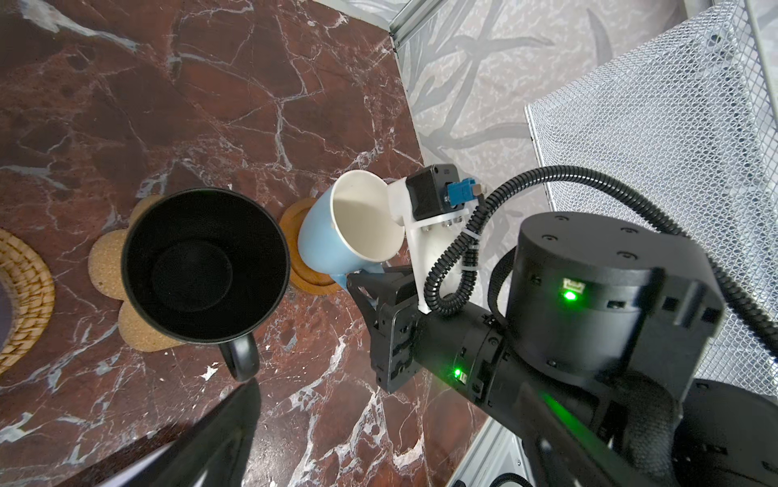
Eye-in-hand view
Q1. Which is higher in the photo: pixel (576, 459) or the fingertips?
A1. the fingertips

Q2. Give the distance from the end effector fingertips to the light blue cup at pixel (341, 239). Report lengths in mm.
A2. 148 mm

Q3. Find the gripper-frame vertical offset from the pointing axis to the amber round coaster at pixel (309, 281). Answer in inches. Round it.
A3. down by 4 in

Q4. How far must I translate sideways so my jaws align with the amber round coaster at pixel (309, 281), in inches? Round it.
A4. left by 3 in

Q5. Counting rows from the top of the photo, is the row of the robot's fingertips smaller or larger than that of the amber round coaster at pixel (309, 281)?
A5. larger

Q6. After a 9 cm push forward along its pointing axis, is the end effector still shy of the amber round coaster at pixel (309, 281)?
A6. yep

